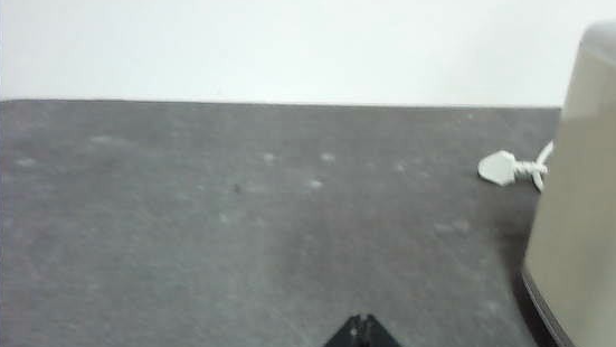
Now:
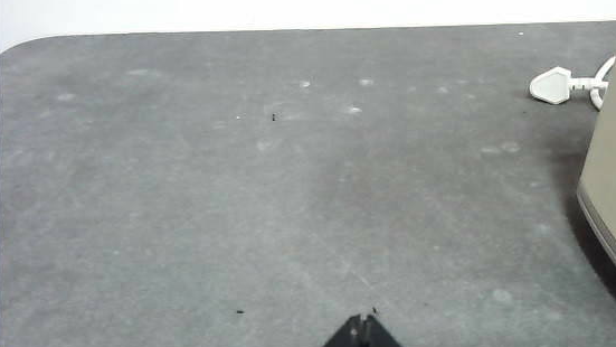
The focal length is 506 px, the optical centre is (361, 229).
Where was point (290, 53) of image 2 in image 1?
[254, 126]
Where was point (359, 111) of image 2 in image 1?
[321, 185]
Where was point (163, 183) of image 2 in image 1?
[124, 254]
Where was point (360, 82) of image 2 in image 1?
[321, 157]
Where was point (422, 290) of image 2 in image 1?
out of view
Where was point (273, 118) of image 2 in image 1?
[236, 190]
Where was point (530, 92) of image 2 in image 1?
[478, 172]
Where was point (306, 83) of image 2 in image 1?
[270, 156]
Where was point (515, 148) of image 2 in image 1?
[466, 226]
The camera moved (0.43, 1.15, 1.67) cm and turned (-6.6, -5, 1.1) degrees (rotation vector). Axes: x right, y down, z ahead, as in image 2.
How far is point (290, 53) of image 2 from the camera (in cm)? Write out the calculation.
Same point in image 1: (254, 126)
Lens distortion: small
Without the rotation = (254, 126) rotated by (6.6, 5, -1.1) degrees = (294, 67)
Disparity in y = 67 - 53 = 14 px
Pixels from centre = 67 - 229 = -162 px
Depth = (focal length · move down - pixels from centre · move ahead) / disparity = (506 · 1.15 - (-162) · 1.67) / 14 = (581.9 - (-270.54)) / 14 = 852.44 / 14 = 60.9 cm
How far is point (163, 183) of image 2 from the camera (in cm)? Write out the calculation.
Same point in image 1: (124, 254)
Lens distortion: small
Without the rotation = (124, 254) rotated by (6.6, 5, -1.1) degrees = (176, 200)
Disparity in y = 200 - 183 = 17 px
Pixels from centre = 200 - 229 = -29 px
Depth = (focal length · move down - pixels from centre · move ahead) / disparity = (506 · 1.15 - (-29) · 1.67) / 17 = (581.9 - (-48.43)) / 17 = 630.33 / 17 = 37.1 cm
